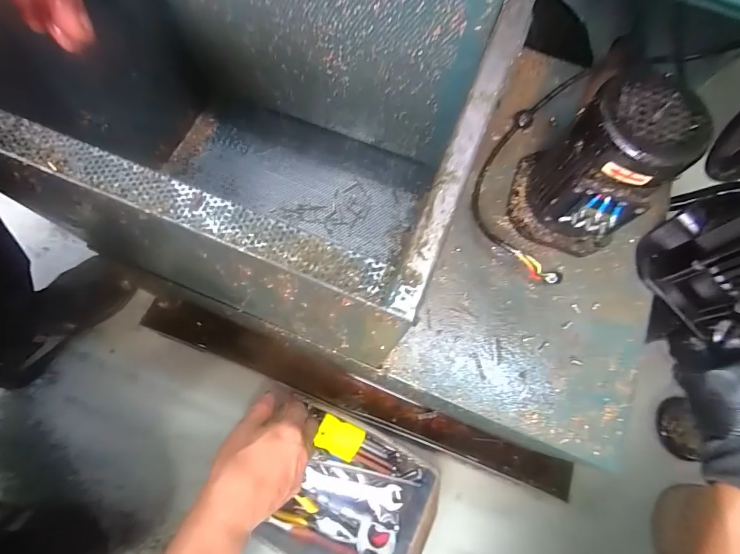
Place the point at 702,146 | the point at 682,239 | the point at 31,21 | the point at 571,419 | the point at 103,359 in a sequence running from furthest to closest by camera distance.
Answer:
1. the point at 103,359
2. the point at 682,239
3. the point at 571,419
4. the point at 702,146
5. the point at 31,21

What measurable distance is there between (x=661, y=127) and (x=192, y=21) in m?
0.438

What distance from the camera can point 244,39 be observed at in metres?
0.370

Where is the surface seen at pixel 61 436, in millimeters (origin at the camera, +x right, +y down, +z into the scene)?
(-486, 252, 590)

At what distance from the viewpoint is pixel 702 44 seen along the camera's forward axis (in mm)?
447

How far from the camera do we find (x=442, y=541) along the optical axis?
564 mm

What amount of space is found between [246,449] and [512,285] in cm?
31.9

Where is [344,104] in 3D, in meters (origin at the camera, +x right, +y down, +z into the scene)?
(-0.027, -0.183, 0.396)

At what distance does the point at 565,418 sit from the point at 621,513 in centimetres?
34.1

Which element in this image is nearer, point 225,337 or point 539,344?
point 539,344

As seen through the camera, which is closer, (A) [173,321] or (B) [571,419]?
(B) [571,419]

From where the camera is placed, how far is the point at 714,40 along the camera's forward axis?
1.443ft

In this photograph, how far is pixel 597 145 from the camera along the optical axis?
31.7 centimetres

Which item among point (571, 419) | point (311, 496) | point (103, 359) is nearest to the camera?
point (571, 419)

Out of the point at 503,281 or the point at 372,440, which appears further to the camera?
the point at 372,440

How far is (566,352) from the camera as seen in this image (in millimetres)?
399

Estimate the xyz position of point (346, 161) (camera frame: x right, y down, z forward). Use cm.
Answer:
(-3.1, -15.1, 49.0)

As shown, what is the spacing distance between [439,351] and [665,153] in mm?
260

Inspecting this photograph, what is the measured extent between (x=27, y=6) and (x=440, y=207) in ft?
0.820

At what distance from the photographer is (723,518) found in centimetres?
33.4

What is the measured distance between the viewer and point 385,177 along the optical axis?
1.564 ft

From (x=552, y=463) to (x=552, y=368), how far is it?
0.819ft

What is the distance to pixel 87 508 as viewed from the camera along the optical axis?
551mm
